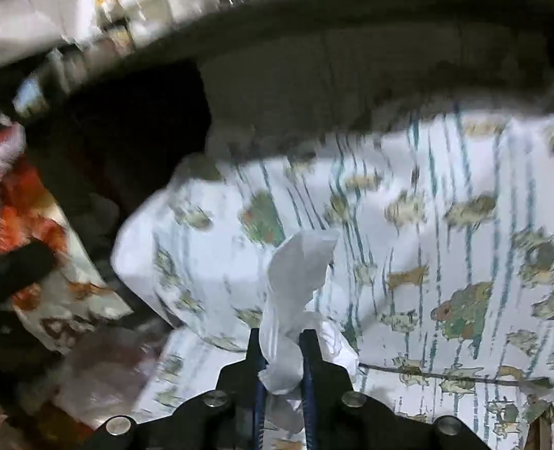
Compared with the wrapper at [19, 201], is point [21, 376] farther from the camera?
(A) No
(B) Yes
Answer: B
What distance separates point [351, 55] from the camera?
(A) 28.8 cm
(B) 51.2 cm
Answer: B
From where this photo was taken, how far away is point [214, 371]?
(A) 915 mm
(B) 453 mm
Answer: B
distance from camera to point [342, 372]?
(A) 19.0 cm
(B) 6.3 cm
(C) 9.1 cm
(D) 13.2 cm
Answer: C
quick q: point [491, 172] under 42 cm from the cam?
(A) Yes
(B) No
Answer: A
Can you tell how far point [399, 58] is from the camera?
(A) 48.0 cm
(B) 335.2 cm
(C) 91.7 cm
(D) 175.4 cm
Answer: A
